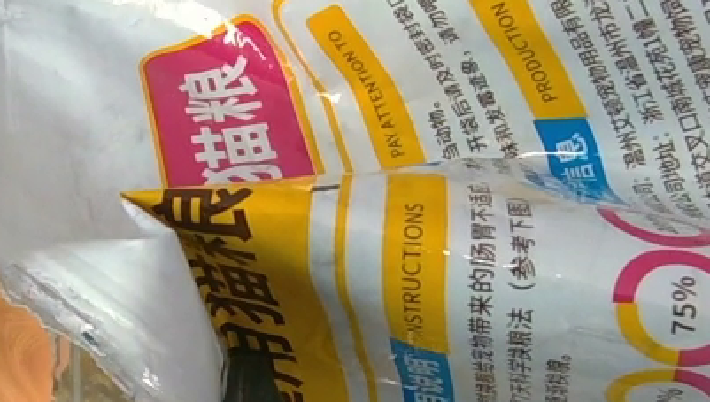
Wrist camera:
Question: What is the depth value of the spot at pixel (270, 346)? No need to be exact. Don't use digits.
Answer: fourteen centimetres

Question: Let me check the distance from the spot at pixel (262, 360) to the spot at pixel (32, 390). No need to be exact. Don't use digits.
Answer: thirty centimetres

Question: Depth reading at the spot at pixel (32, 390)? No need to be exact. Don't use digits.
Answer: thirty-nine centimetres

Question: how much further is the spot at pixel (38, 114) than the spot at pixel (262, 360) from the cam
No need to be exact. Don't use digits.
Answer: two centimetres

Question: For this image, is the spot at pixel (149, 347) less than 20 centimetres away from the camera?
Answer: yes

